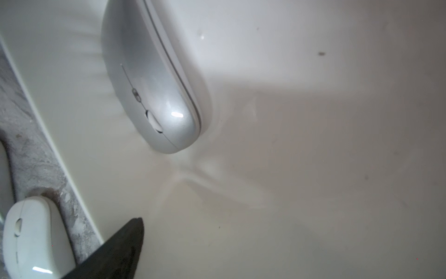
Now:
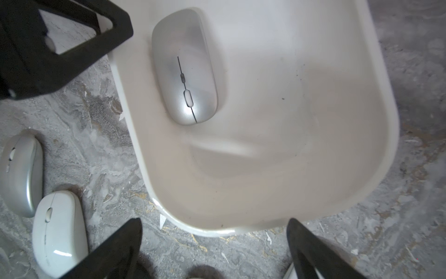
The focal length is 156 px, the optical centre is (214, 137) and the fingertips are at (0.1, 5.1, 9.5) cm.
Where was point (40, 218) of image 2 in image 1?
[9, 232]
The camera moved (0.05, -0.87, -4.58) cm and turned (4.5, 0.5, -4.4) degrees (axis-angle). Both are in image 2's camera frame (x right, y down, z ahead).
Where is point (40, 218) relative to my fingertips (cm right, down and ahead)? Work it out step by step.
Same point in image 1: (9, 232)
Lens distortion: small
Corrected for the turn = (9, 232) rotated by (-4.5, -0.5, 4.4) degrees = (-13, 233)
Parallax in x = -13 - 40 = -53 px
Pixels from centre = -13 - 214 = -227 px
Depth = (focal length × move right - pixels from centre × move ahead) / parallax = (156 × 0.05 - (-227) × (-4.58)) / (-53) = (7.8 - 1039.66) / (-53) = -1031.86 / (-53) = 19.5 cm
Right of the camera ≈ -21.7 cm
Down from the camera ≈ 9.5 cm
From the fingertips = (right, down, depth) - fingertips = (-21.7, 9.5, 19.5) - (0.1, 5.1, 9.5) = (-21.8, 4.4, 10.0) cm
Between the fingers? no
